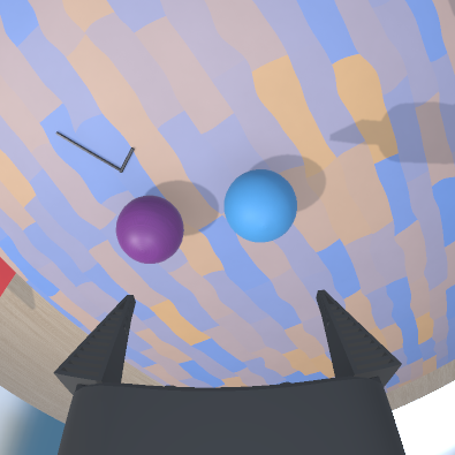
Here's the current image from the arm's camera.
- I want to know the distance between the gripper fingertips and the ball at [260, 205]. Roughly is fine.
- 5 inches
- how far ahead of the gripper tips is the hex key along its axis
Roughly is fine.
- 7 inches
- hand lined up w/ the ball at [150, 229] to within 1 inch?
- no
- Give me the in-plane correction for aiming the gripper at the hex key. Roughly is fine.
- 5 inches left; 0 inches up
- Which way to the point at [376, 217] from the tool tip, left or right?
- right
